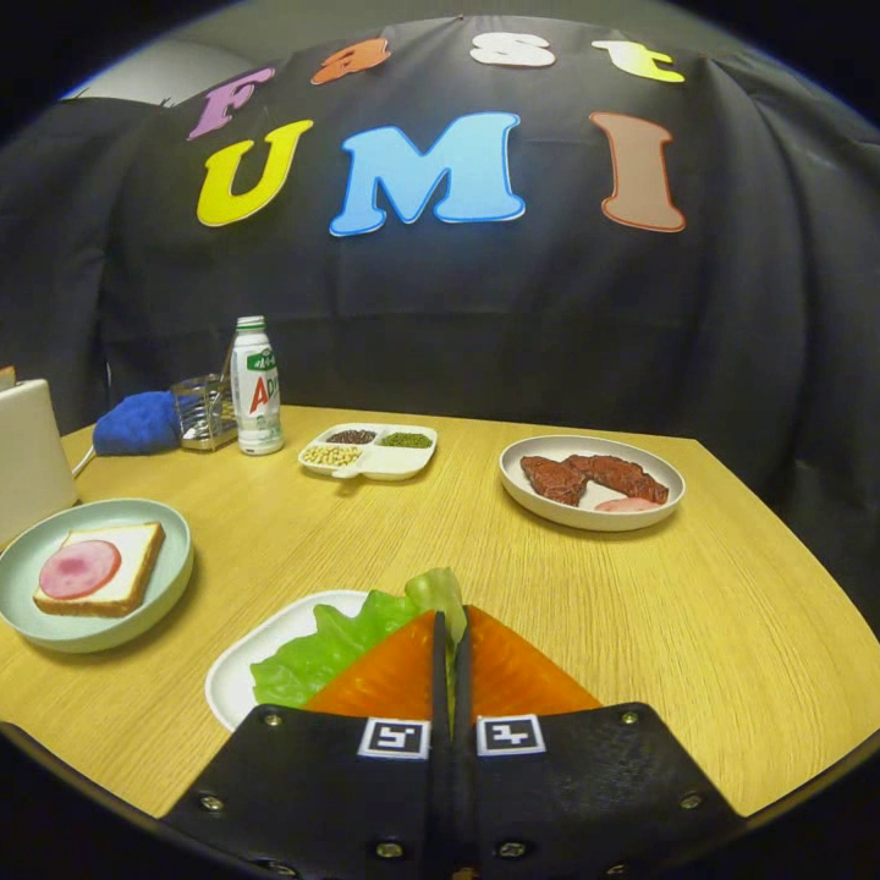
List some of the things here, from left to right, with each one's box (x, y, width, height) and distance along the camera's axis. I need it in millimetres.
1. blue cloth: [93, 391, 88, 65]; 459 mm
2. metal wire basket: [171, 374, 66, 76]; 490 mm
3. white bottle: [230, 315, 54, 140]; 459 mm
4. white plate: [298, 423, 141, 57]; 463 mm
5. white plate: [499, 435, 187, 97]; 519 mm
6. cooked brown meat: [521, 456, 69, 50]; 425 mm
7. cooked brown meat: [563, 455, 107, 50]; 451 mm

